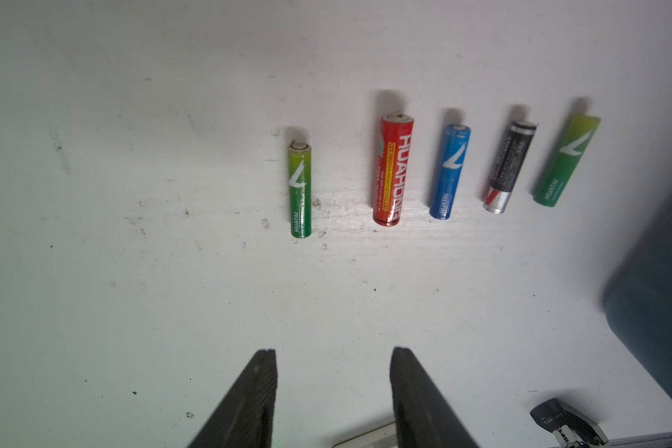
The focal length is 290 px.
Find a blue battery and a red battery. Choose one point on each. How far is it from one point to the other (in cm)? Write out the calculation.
Blue battery: at (456, 137), depth ≈ 12.5 cm
Red battery: at (396, 123), depth ≈ 11.5 cm
Difference across the image ≈ 2.8 cm
Depth difference = 12.5 - 11.5 = 1.0 cm
Straight-line distance = √(difference across the image² + depth difference²) = √(2.8² + 1.0²) = 3.0 cm
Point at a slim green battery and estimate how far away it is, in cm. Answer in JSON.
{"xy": [582, 125], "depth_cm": 13.0}
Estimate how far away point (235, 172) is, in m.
0.130
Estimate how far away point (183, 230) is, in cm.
14.1
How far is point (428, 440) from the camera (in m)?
0.061
